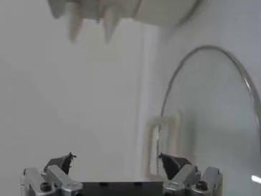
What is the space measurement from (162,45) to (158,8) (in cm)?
12.6

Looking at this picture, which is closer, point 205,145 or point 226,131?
point 226,131

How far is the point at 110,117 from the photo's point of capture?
0.667m

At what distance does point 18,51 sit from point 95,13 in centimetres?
36.1

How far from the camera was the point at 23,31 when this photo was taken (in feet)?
2.077

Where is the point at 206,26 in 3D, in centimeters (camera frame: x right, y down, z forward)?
(9.9, -9.2, 32.2)

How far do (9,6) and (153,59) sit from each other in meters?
0.429

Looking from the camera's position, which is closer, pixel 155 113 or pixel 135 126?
pixel 155 113

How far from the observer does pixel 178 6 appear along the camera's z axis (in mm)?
368

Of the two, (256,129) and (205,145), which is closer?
(256,129)

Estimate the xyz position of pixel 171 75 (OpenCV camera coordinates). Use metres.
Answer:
(0.072, -0.041, 0.435)

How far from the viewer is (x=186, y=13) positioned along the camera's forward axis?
38.5 cm

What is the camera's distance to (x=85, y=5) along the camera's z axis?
348mm

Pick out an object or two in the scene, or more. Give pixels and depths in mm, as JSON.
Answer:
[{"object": "cover", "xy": [247, 107], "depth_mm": 235}]

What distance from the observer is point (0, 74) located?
60.7cm

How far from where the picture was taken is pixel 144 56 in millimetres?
630

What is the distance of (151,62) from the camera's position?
0.561m

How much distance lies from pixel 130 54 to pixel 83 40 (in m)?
0.144
